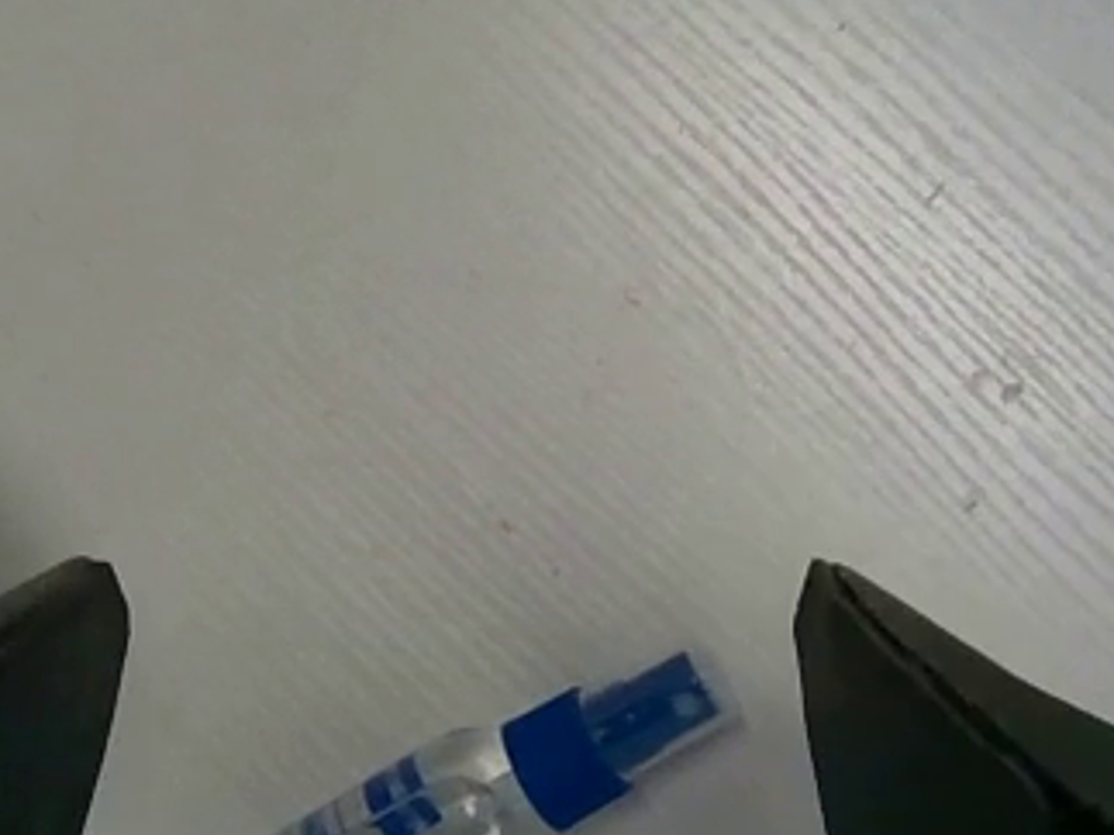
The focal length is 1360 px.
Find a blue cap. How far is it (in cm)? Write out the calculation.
Pixel: (577, 750)
Endpoints: (521, 786), (701, 678)
Apparent size = sqrt((701 - 521)^2 + (786 - 678)^2) = 210 px
Actual size ≈ 3.8 cm
Depth = focal length * actual size / apparent size = 1360 * 3.8 / 210 = 24.6 cm
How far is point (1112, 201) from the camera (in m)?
0.253
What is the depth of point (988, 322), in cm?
25.7
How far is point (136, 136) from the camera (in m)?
0.299
